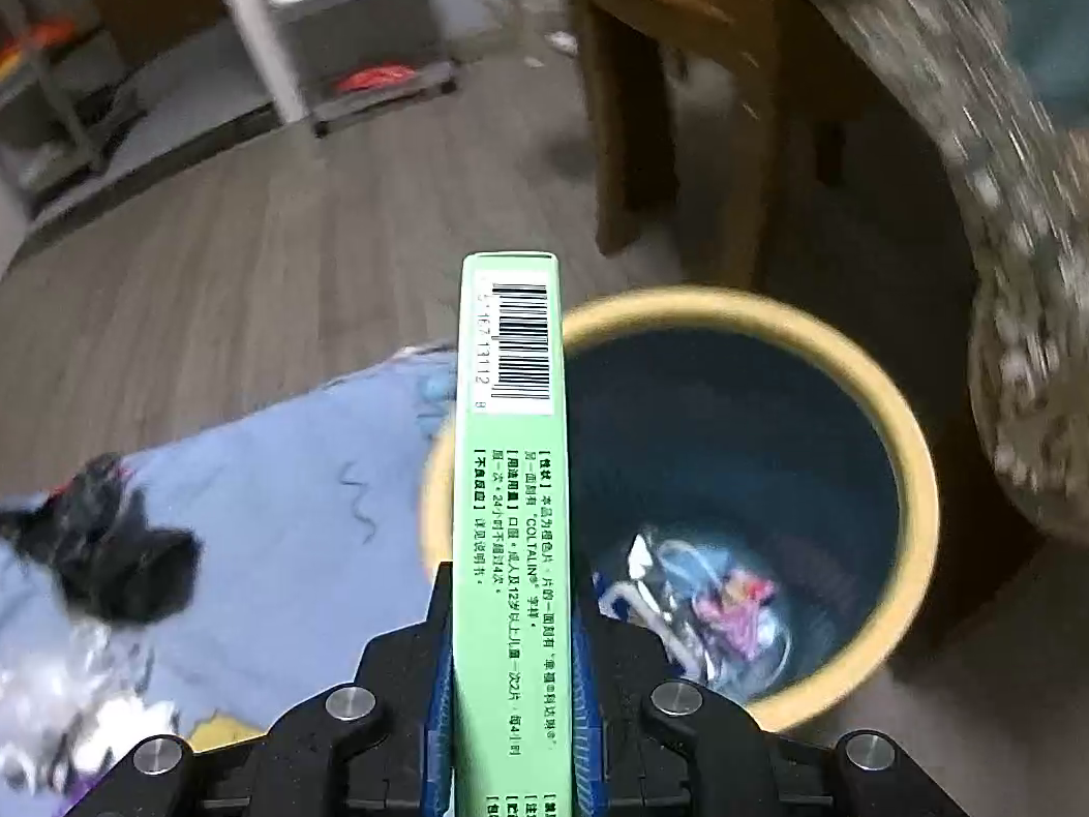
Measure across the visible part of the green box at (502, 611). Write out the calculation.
Real size ≈ 1.8 cm
Opposite edges: (453, 613), (570, 610)
Size in pixels = sqrt((570 - 453)^2 + (613 - 610)^2) = 117 px
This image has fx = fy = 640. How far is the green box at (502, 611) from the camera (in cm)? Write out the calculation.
Distance from the camera = focal length * real size / size in pixels = 640 * 1.8 / 117 = 9.8 cm
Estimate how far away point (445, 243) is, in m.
0.910
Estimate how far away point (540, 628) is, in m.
0.096
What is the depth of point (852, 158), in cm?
86.0
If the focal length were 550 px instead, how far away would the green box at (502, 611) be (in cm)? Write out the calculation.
Distance from the camera = focal length * real size / size in pixels = 550 * 1.8 / 117 = 8.5 cm
